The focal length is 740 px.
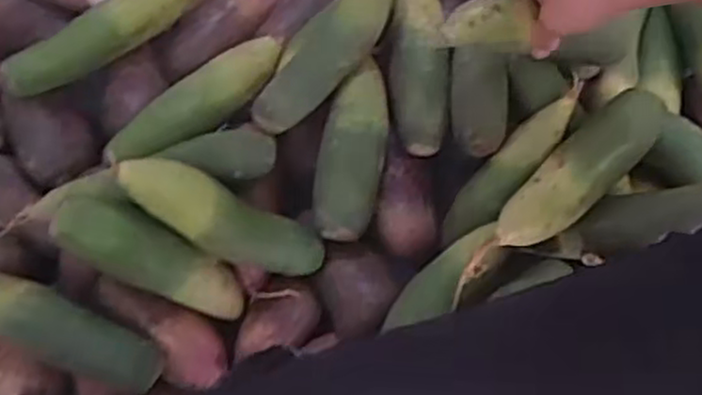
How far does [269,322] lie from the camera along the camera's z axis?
0.670 meters

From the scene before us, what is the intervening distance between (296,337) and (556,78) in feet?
1.154

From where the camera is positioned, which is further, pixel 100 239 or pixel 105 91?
pixel 105 91

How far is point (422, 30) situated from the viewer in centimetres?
73.2

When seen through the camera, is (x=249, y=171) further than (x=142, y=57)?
No

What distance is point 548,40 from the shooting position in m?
0.615

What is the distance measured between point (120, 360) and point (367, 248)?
0.244 meters

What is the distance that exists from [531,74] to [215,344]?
392mm

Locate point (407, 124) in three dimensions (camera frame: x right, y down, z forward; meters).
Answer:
(0.055, -0.071, 0.719)

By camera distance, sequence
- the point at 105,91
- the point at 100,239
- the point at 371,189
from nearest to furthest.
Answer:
the point at 100,239
the point at 371,189
the point at 105,91

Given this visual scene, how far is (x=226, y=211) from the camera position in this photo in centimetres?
63.7

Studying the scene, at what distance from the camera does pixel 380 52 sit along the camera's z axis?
2.504ft

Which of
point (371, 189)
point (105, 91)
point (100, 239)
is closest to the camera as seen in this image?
point (100, 239)

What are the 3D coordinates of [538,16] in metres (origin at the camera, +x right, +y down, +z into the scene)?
(0.151, -0.145, 0.589)

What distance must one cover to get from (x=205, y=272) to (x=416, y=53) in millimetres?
291

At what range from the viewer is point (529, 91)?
73.8cm

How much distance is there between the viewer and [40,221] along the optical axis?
703 millimetres

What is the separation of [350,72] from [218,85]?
12.8 centimetres

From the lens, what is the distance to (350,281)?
2.195 ft

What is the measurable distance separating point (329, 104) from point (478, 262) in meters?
0.204

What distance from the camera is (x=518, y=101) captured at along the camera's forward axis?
0.743 metres

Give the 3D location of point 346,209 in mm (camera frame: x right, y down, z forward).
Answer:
(-4, 11, 667)
